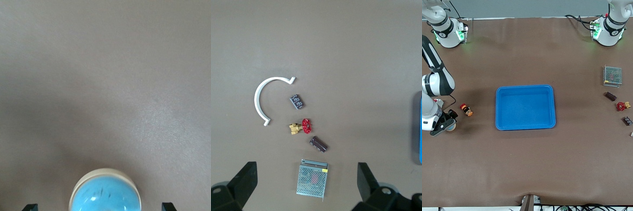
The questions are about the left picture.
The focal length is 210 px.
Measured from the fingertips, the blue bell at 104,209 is 0.7 cm away.
